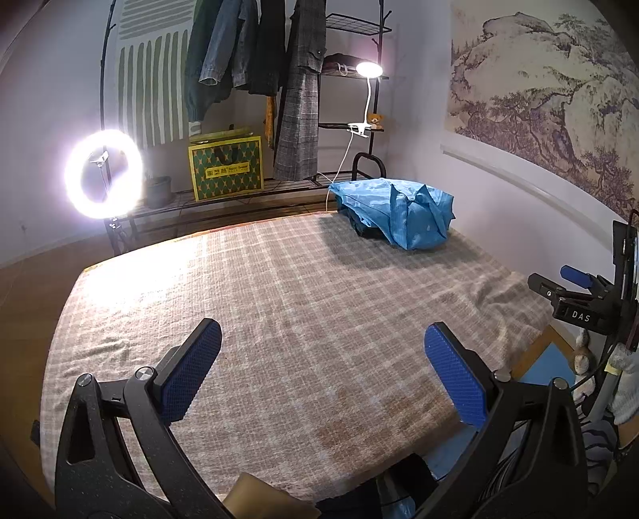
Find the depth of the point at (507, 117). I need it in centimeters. Around 75.8 centimeters.
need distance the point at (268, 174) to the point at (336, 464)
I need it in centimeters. Around 122.8 centimeters, point to point.
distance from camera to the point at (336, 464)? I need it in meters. Its depth is about 0.210 meters.
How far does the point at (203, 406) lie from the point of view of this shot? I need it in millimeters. It's 257 millimeters away.
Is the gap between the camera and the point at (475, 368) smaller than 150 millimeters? yes
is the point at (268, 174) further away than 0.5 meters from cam yes
